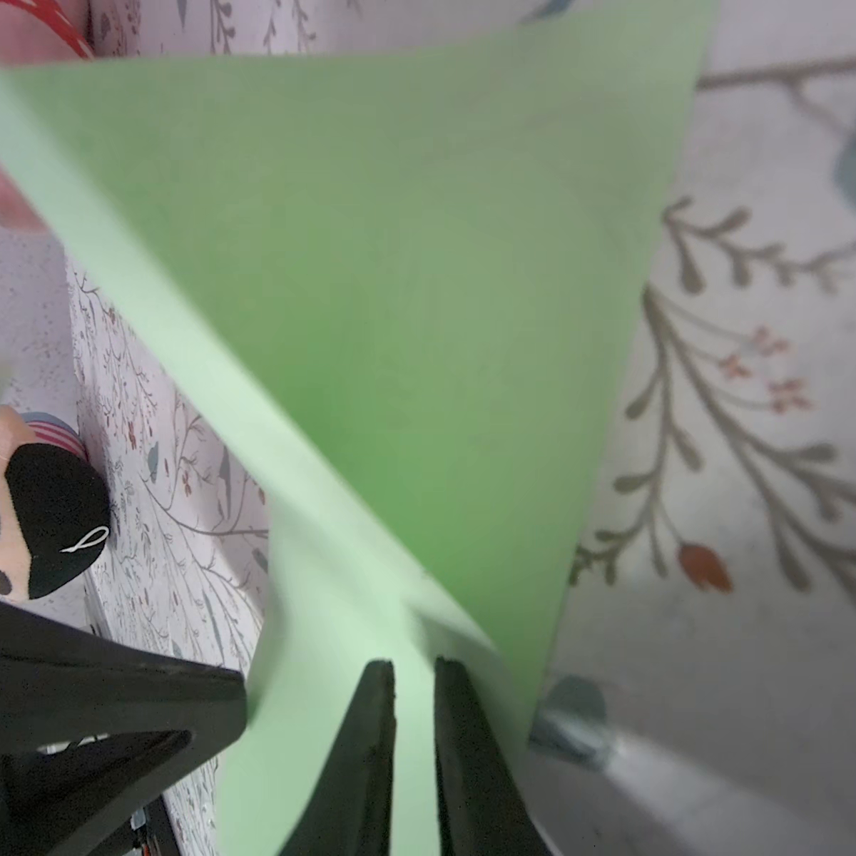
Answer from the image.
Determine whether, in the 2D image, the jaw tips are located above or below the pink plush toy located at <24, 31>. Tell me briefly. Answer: The jaw tips appear below the pink plush toy located at <24, 31> in the 2D image.
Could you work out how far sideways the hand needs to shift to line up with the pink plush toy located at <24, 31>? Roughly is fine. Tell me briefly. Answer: 0.16 m left, approximately.
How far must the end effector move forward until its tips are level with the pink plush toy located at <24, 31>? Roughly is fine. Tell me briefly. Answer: 0.18 m in the pointing direction.
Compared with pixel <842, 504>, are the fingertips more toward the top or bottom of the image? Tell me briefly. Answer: The fingertips are closer to the bottom edge than pixel <842, 504>.
